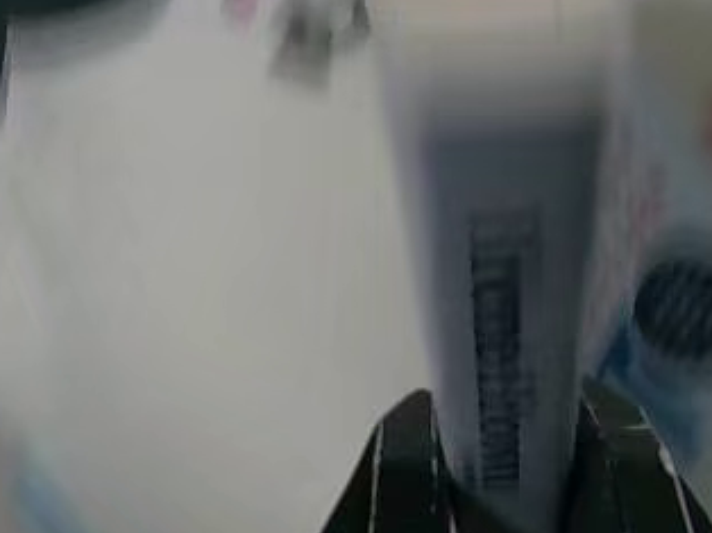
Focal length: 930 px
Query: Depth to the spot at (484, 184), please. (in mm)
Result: 60 mm
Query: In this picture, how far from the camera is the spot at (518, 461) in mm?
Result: 78 mm
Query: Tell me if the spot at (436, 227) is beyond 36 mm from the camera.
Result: Yes
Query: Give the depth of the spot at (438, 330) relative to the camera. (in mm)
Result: 68 mm
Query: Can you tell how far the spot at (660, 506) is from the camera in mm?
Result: 75 mm
